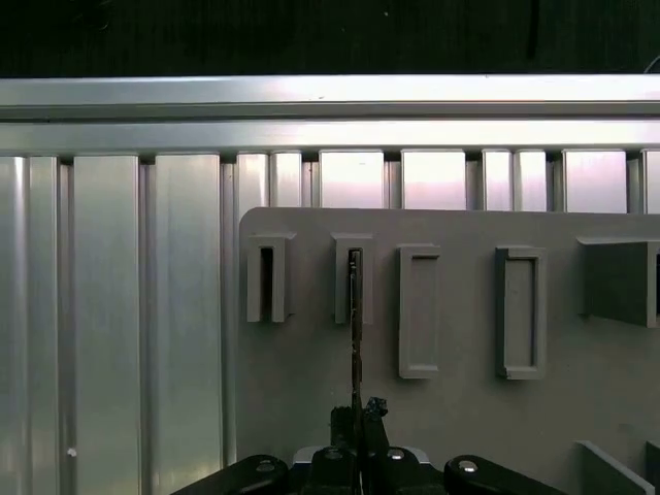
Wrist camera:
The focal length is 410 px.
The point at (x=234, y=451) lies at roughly 0.196 m from the camera.
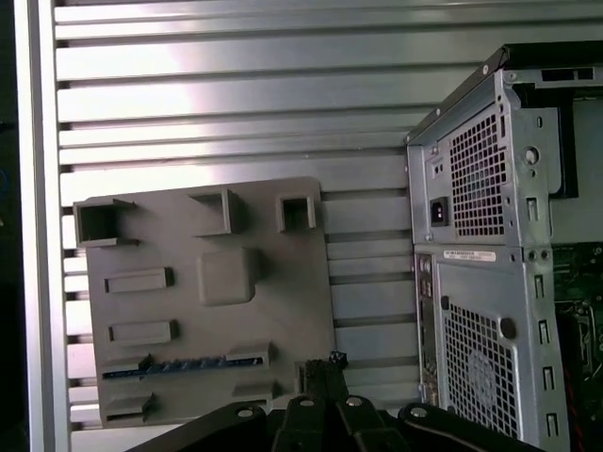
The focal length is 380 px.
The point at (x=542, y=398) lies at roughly 0.177 m from the camera.
